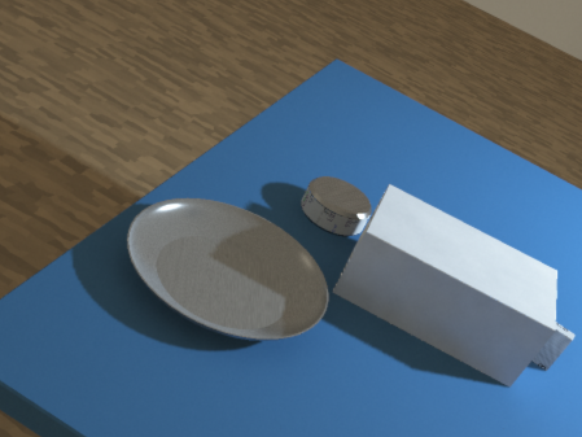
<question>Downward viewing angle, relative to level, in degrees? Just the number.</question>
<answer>30</answer>
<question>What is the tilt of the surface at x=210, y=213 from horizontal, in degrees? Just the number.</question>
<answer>37</answer>
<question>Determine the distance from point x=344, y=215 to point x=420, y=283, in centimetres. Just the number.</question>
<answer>16</answer>
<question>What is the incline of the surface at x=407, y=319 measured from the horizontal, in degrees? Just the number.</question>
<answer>90</answer>
